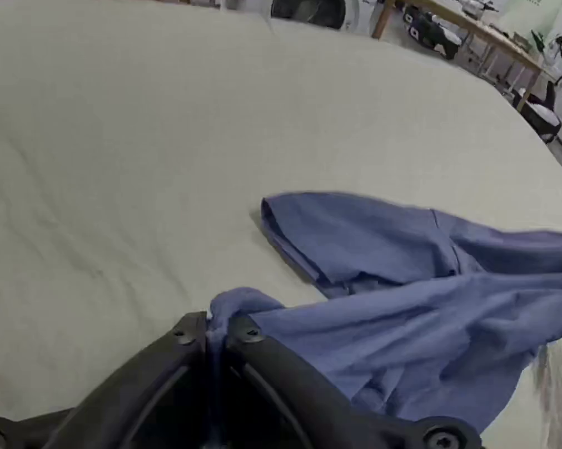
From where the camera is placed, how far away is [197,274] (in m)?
0.253

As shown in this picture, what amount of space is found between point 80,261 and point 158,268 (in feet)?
0.212

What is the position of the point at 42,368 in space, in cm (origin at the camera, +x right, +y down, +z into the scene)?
(-15.6, 10.9, 16.4)

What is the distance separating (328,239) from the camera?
30.7 centimetres

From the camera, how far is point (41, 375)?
161 millimetres

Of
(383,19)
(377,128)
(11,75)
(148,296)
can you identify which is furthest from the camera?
(383,19)

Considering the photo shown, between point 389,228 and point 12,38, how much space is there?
0.664 m

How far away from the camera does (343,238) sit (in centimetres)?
31.3

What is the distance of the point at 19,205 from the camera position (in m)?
0.214

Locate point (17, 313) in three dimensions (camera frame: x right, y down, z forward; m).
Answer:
(-0.187, 0.076, 0.173)

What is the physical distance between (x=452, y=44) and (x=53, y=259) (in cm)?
479.1

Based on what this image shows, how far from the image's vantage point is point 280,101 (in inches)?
17.68

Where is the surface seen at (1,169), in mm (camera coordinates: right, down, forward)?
(-270, -45, 221)

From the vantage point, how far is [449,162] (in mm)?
509

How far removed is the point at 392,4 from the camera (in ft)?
4.139

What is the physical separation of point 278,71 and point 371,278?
39.2cm

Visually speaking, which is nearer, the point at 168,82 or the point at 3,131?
the point at 3,131

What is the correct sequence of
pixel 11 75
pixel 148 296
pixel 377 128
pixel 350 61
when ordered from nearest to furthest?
pixel 148 296, pixel 11 75, pixel 377 128, pixel 350 61

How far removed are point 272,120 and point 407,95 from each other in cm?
39.3

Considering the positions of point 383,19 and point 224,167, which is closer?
point 224,167

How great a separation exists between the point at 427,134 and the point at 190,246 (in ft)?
1.598

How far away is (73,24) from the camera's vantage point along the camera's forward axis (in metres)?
0.430

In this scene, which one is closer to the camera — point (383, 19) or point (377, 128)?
point (377, 128)
